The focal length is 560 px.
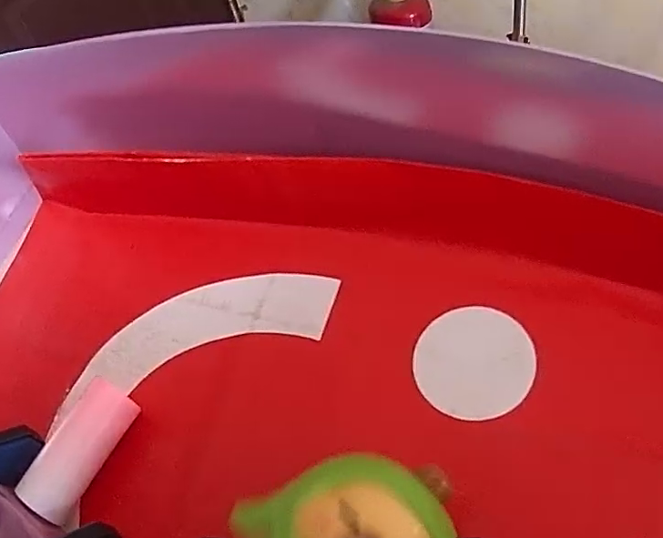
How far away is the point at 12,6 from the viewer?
2.444ft

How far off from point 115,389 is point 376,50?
10.9 cm

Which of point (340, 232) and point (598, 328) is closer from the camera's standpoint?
point (598, 328)

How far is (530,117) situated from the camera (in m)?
0.123

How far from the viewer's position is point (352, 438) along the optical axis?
13.4 centimetres

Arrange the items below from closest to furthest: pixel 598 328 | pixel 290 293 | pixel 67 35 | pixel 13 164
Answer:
1. pixel 598 328
2. pixel 290 293
3. pixel 13 164
4. pixel 67 35

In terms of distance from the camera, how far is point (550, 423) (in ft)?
0.410

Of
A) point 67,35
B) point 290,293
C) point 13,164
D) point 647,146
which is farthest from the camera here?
point 67,35

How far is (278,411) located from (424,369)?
40 millimetres

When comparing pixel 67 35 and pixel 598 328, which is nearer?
pixel 598 328

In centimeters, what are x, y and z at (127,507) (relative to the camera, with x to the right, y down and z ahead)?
(-5.6, 6.2, 13.4)

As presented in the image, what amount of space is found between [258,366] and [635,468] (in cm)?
10.3

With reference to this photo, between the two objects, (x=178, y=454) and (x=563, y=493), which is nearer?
(x=563, y=493)

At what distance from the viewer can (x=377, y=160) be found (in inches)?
5.74

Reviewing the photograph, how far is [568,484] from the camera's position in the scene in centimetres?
11.6

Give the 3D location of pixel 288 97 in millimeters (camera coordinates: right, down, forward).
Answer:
(-11, -47, 145)

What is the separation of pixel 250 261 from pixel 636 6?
1050 millimetres

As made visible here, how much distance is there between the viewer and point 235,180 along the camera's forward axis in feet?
0.542

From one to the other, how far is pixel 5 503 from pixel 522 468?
0.134 m

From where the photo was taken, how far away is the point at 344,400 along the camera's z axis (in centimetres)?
14.1

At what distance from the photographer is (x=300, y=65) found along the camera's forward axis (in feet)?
0.449

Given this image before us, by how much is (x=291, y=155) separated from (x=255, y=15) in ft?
4.329

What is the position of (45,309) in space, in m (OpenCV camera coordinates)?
(-0.101, 0.010, 0.181)
